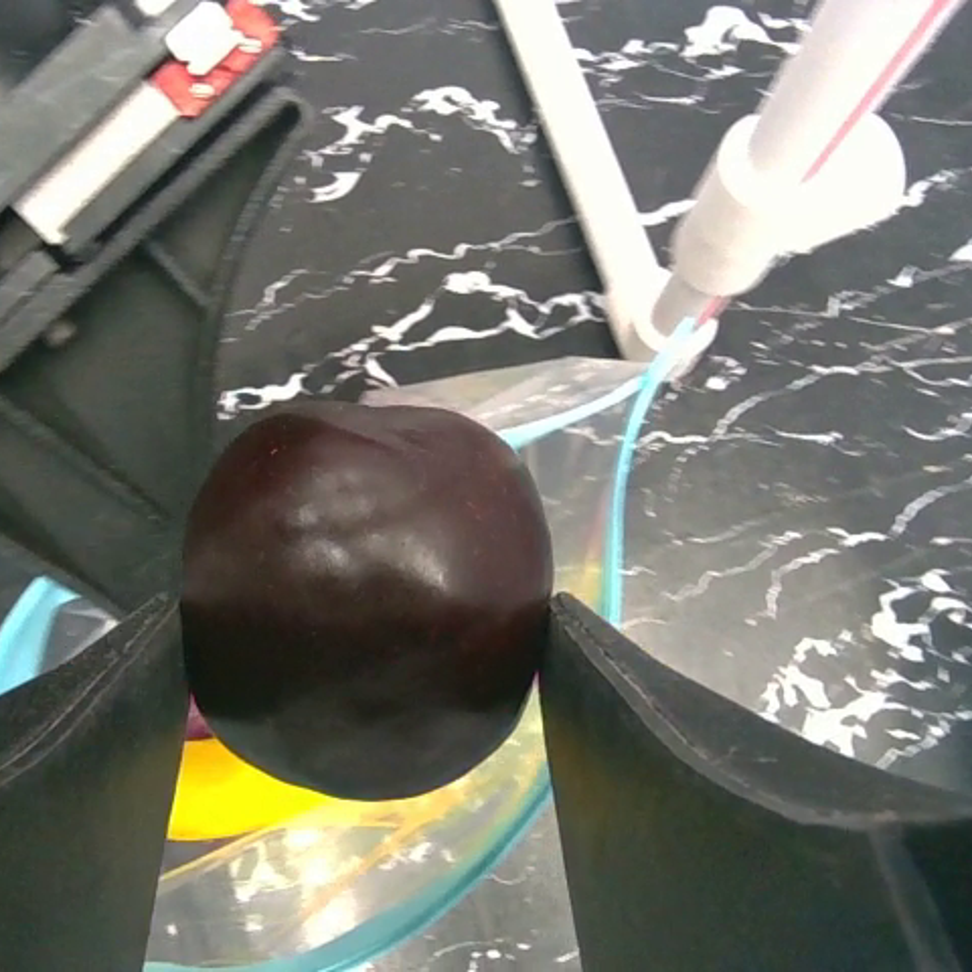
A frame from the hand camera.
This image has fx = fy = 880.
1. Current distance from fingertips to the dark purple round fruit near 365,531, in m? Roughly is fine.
0.03
